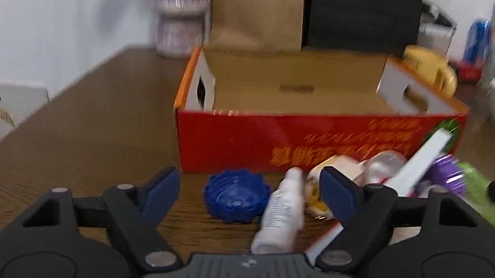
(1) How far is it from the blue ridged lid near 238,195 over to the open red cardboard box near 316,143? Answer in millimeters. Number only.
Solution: 93
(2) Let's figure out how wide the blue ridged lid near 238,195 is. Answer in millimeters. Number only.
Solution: 55
